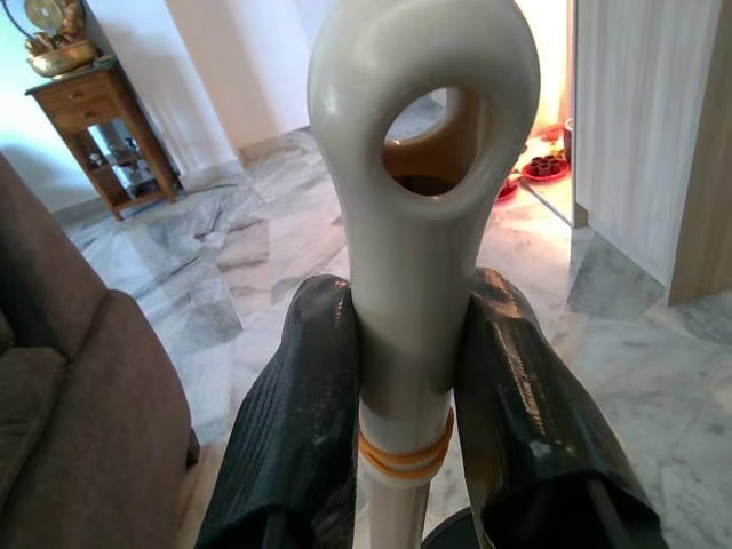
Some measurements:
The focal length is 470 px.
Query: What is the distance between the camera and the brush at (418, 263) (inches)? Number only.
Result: 2.7
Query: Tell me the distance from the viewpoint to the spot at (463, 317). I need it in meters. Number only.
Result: 0.082
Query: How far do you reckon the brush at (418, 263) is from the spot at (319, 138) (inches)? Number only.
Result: 0.9
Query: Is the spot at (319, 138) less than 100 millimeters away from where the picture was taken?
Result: yes
